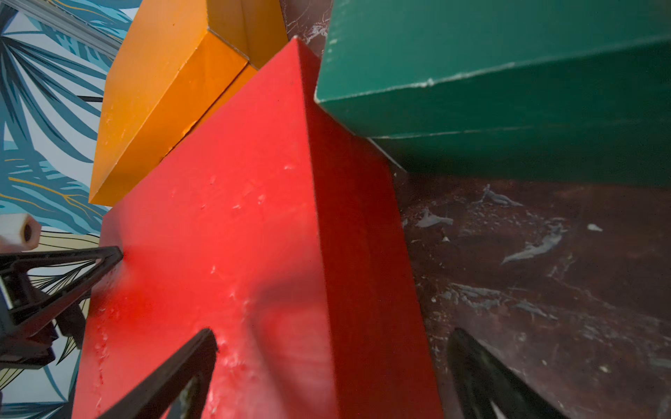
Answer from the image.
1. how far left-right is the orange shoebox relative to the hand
Something like 0.114m left.
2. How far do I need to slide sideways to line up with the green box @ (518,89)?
0.056m right.
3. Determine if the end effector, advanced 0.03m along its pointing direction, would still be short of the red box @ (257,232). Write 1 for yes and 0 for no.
1
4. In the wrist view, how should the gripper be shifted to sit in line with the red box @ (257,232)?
The offset is 0.038m left and 0.022m up.
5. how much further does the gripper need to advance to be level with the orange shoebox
Still 0.170m.
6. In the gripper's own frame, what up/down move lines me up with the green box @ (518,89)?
You'd move 0.086m up.
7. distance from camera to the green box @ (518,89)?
Depth: 0.070m.
